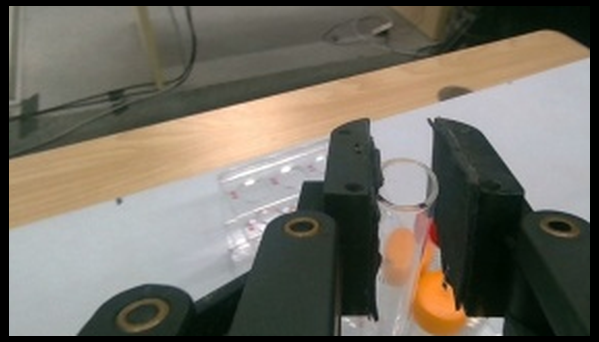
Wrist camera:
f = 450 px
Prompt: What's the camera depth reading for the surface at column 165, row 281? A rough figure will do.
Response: 30 cm

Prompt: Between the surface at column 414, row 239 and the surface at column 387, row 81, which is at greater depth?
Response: the surface at column 387, row 81

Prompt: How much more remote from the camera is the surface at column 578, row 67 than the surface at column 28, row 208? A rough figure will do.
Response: 12 cm

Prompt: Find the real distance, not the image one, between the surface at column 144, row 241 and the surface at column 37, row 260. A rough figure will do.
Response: 6 cm

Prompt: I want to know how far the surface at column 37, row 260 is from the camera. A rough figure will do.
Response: 31 cm

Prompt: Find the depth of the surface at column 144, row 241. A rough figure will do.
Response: 32 cm

